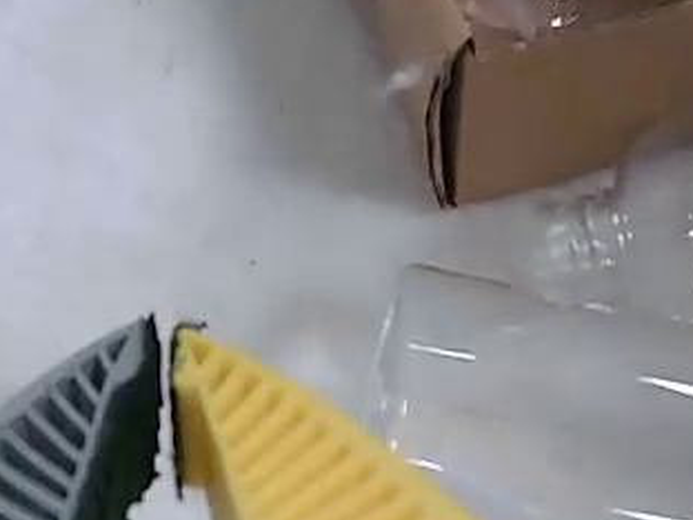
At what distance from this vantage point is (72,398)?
0.387 feet

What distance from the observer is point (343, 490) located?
10.4 cm

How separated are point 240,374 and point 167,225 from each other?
0.397 ft

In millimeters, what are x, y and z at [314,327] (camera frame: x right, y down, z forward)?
(-7, 15, 224)

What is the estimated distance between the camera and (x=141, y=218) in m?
0.240

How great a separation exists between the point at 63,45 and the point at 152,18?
2.6cm

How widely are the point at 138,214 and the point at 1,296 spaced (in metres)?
0.038

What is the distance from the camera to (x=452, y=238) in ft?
0.765

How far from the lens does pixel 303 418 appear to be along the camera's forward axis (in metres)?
0.115

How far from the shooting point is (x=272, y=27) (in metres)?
0.265

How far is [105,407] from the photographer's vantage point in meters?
0.113

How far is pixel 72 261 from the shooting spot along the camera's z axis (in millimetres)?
234

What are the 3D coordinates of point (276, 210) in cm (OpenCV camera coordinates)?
(-1.7, -1.2, 24.0)

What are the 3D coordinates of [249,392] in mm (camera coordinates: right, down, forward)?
(-11, 16, 120)

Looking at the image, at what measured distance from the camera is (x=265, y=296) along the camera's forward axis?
230mm
